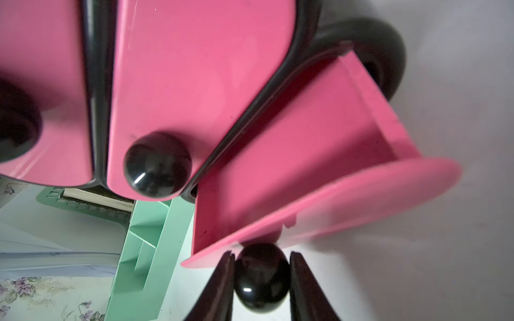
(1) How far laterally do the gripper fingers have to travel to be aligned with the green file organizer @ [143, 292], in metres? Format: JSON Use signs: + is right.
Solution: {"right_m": -0.219}
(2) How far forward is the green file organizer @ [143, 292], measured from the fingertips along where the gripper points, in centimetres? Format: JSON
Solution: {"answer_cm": 13.5}
